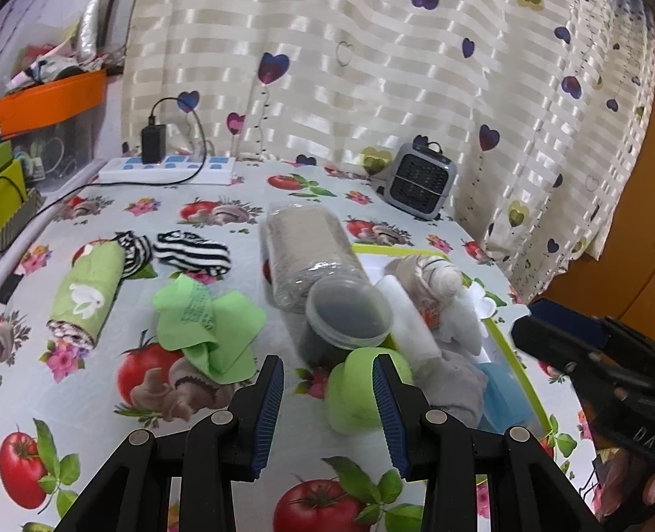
the wrapped beige roll located at 307,256 ↔ the green cloth located at 205,327 distance: 10.7 cm.
the stacked green sponges located at 354,391 distance to camera: 16.4 cm.
range to the green cloth located at 205,327: 21.9 cm.
lens-to-wrapped beige roll located at 307,256 distance: 25.1 cm.
the green rolled towel located at 88,298 depth (from camera): 18.5 cm.
depth reading for the point at 366,516: 14.2 cm.
